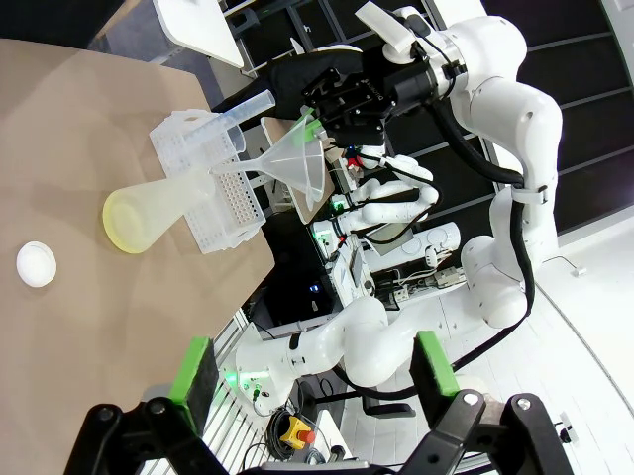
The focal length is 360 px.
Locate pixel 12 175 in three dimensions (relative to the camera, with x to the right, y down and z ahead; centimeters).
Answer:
(-37.3, -8.4, 32.1)

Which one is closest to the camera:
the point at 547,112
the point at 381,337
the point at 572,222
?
the point at 547,112

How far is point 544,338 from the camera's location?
9.604 feet

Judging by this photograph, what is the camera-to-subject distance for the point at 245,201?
32.93 inches

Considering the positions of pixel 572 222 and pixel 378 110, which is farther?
pixel 572 222

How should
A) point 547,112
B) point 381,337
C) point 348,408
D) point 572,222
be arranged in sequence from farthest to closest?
point 572,222 > point 348,408 > point 381,337 > point 547,112

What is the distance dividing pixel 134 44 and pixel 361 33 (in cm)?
327.5

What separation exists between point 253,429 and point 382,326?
44.2cm

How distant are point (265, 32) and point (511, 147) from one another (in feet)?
16.921

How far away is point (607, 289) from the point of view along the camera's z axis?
2925mm

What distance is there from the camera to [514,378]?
2.702 meters

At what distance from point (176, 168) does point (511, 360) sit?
336.8 cm

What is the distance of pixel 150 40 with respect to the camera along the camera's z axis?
2.361m

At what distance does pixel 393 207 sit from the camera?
1894 millimetres

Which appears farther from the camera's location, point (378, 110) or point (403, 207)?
point (403, 207)

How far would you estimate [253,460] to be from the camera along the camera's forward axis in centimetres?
79.2

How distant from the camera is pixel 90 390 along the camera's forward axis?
1.148 ft

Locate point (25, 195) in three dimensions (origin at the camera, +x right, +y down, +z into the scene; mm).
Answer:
(-359, -60, 337)

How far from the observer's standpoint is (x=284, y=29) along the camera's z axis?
14.668 feet

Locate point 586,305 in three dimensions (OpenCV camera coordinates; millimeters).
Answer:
(2823, 639, 2936)

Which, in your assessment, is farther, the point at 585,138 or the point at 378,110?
the point at 585,138

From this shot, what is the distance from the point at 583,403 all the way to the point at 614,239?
2.786 m

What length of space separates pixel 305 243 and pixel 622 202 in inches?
195.76
